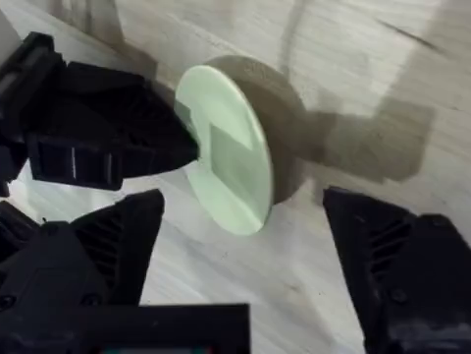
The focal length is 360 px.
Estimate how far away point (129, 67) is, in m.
0.28
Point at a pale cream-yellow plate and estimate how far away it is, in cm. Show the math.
Location: (231, 172)
Opposite edges: (213, 67), (238, 234)
Size in pixels = √((238 − 213)² + (234 − 67)²) = 169 px
Real size ≈ 11.2 cm
Depth = focal length × real size / size in pixels = 360 × 11.2 / 169 = 23.9 cm
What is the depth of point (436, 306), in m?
0.11
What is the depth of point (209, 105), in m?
0.23
